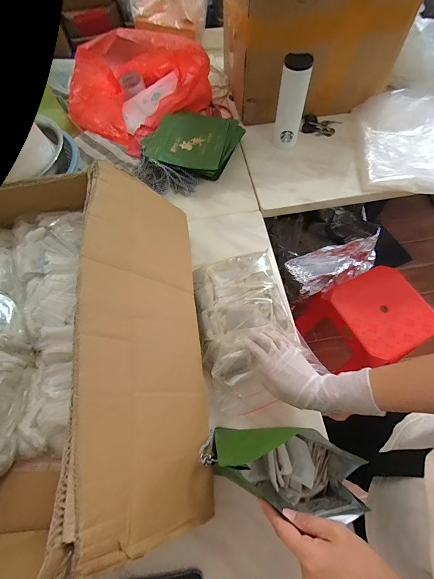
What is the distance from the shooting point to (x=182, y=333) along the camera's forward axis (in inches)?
20.46

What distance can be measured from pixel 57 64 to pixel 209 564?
4.586 ft

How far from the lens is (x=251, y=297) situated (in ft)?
1.867

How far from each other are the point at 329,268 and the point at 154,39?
2.762 feet

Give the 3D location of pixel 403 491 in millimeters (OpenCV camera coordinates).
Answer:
(231, 250, 362)

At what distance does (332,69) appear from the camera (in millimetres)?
821

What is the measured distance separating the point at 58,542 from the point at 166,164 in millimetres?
740

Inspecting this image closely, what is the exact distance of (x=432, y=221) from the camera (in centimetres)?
159.2

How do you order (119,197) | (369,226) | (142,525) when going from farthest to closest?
(369,226)
(119,197)
(142,525)

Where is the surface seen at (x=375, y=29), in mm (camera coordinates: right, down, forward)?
(397, -652, 734)

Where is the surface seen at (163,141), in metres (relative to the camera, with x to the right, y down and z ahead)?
(-0.144, -0.396, 0.784)

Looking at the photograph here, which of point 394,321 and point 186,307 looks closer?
point 186,307

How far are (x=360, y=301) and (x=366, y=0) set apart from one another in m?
0.751

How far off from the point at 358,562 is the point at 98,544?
0.258 meters

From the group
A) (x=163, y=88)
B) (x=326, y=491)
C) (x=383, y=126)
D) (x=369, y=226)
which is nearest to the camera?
(x=326, y=491)

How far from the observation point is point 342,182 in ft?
2.568

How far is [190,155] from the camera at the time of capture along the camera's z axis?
2.537ft

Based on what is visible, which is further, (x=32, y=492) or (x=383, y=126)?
(x=383, y=126)

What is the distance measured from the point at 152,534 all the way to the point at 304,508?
21.5cm

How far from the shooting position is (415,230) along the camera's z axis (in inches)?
62.01

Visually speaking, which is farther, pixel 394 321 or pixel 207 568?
pixel 394 321

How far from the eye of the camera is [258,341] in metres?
0.516

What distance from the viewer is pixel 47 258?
54.9 cm
